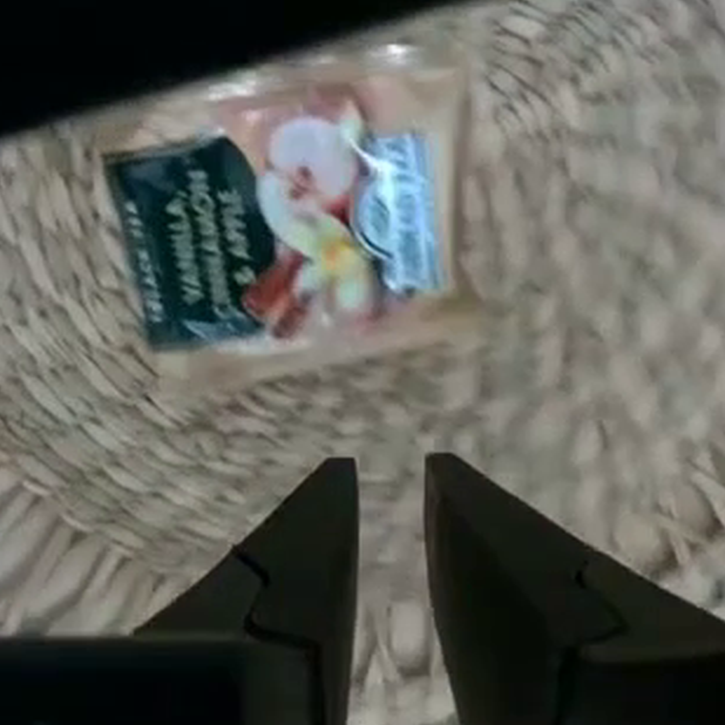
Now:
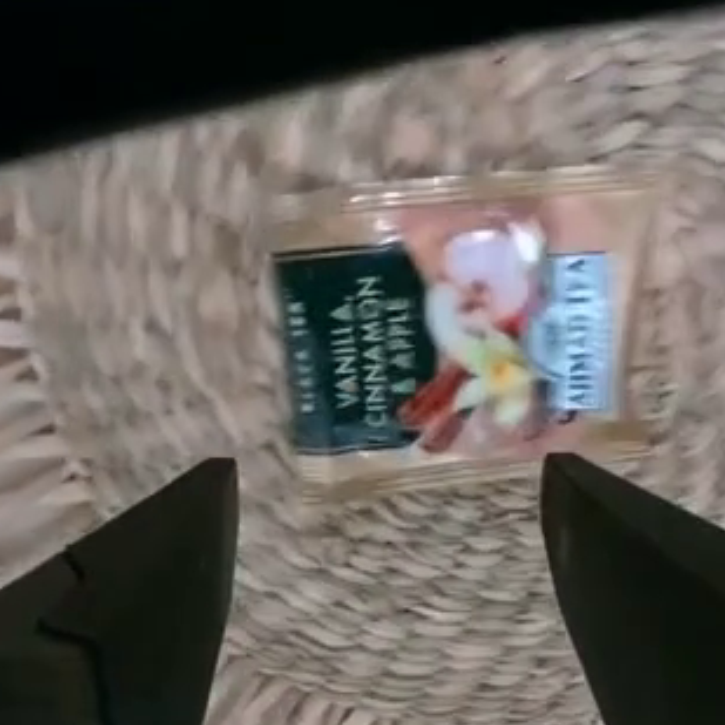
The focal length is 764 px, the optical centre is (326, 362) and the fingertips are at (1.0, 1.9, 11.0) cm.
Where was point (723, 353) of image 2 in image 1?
[553, 225]
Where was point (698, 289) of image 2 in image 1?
[521, 164]
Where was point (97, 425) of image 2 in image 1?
out of view
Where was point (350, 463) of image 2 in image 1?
[207, 358]
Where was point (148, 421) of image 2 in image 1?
[5, 333]
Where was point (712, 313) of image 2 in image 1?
[537, 186]
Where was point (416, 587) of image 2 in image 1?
[292, 475]
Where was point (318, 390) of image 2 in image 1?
[164, 288]
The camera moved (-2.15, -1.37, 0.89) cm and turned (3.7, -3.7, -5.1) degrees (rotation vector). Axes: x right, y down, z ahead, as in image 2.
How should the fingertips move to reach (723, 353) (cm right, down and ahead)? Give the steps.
Same point in image 1: (553, 225)
Lens distortion: small
Corrected for the turn = (553, 225) rotated by (-3.7, 3.7, 5.1) degrees = (615, 296)
Disparity in x = 615 - 723 = -108 px
Pixels from centre = 615 - 326 = 289 px
Depth = (focal length · move right - pixels from centre · move ahead) / disparity = (764 · (-2.15) - 289 · 0.89) / (-108) = (-1642.6 - 257.21) / (-108) = -1899.81 / (-108) = 17.6 cm
Right of the camera ≈ 9.3 cm
Down from the camera ≈ -0.2 cm
From the fingertips = (right, down, depth) - fingertips = (9.3, -0.2, 17.6) - (1.0, 1.9, 11.0) = (8.3, -2.1, 6.6) cm
Would the fingertips close on that exact spot? no
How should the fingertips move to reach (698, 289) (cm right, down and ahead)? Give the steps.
Same point in image 1: (521, 164)
Lens distortion: small
Corrected for the turn = (521, 164) rotated by (-3.7, 3.7, 5.1) degrees = (586, 233)
Disparity in x = 586 - 698 = -112 px
Pixels from centre = 586 - 326 = 260 px
Depth = (focal length · move right - pixels from centre · move ahead) / disparity = (764 · (-2.15) - 260 · 0.89) / (-112) = (-1642.6 - 231.4) / (-112) = -1874 / (-112) = 16.7 cm
Right of the camera = (x - centre x) · depth / focal length = (698 - 326) · 16.7 / 764 = 8.1 cm
Down from the camera = (y - centre y) · depth / focal length = (289 - 362) · 16.7 / 764 = -1.6 cm
From the fingertips = (right, down, depth) - fingertips = (8.1, -1.6, 16.7) - (1.0, 1.9, 11.0) = (7.1, -3.5, 5.7) cm
Would the fingertips close on that exact spot? no
